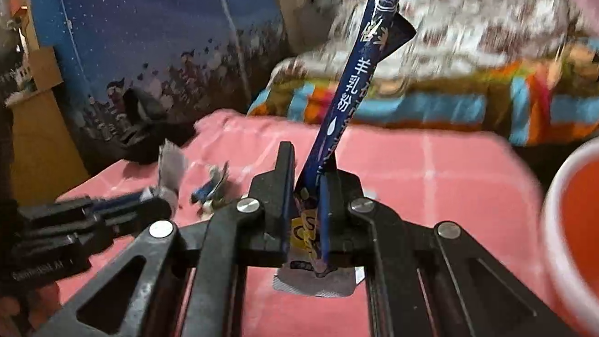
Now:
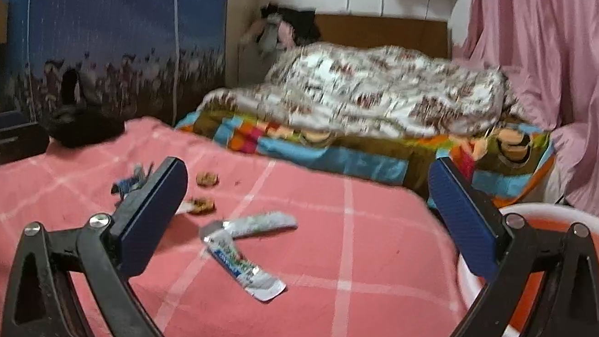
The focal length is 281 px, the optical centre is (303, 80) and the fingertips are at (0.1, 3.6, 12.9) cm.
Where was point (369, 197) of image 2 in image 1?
[448, 152]
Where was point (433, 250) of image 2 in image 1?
[516, 206]
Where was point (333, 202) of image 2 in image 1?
[412, 166]
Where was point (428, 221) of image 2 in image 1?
[511, 167]
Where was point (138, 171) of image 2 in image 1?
[213, 174]
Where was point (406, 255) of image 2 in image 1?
[489, 216]
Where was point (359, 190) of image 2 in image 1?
[438, 146]
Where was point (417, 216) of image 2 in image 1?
[499, 166]
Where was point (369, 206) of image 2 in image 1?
[448, 164]
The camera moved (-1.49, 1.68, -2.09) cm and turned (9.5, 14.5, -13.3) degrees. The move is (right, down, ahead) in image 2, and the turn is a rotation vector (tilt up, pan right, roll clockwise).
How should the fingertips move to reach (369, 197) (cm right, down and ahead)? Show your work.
In image 1: (448, 152)
Lens distortion: too large to triangulate
Estimated depth ≈ 30.9 cm
Right of the camera ≈ 7.9 cm
Down from the camera ≈ 13.9 cm
Offset = (right, down, depth) - fingertips = (7.9, 13.9, 30.9) - (0.1, 3.6, 12.9) = (7.8, 10.3, 18.0) cm
Is that point where the fingertips would close? no
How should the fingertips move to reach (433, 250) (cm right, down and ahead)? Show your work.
In image 1: (516, 206)
Lens distortion: too large to triangulate
Estimated depth ≈ 21.6 cm
Right of the camera ≈ 12.8 cm
Down from the camera ≈ 16.7 cm
Offset = (right, down, depth) - fingertips = (12.8, 16.7, 21.6) - (0.1, 3.6, 12.9) = (12.7, 13.1, 8.7) cm
Is that point where the fingertips would close? no
